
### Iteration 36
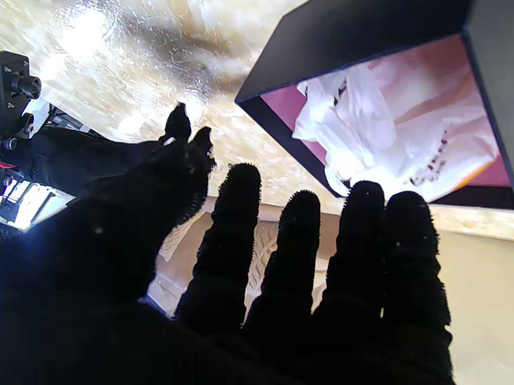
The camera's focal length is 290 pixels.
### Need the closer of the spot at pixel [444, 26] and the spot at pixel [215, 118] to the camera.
spot at pixel [444, 26]


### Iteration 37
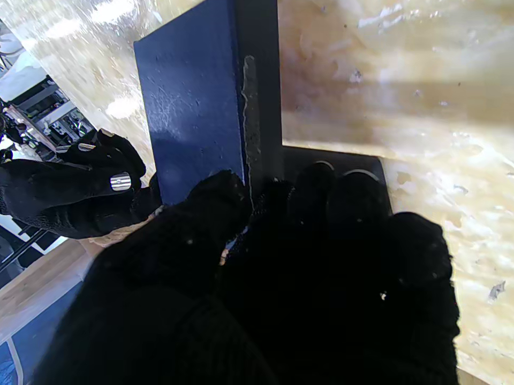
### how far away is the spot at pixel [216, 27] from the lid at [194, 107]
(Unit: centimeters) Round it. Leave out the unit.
4

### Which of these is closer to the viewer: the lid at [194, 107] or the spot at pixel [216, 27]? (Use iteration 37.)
spot at pixel [216, 27]

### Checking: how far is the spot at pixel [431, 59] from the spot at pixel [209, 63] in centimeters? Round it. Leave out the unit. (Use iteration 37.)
11

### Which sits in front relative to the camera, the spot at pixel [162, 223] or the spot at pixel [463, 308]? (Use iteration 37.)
spot at pixel [162, 223]

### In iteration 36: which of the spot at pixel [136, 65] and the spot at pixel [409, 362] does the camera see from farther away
spot at pixel [136, 65]

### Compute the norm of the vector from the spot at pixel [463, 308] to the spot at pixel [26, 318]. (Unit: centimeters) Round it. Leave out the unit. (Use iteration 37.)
105

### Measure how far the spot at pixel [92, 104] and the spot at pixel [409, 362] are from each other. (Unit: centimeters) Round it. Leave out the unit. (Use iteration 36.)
63

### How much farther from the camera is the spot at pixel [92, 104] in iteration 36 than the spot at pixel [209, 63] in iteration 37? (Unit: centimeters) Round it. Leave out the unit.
43

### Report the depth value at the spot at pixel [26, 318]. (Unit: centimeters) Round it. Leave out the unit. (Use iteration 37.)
82

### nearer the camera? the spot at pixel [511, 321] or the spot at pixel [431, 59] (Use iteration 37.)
spot at pixel [431, 59]

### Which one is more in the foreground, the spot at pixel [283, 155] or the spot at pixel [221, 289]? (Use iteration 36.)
spot at pixel [221, 289]

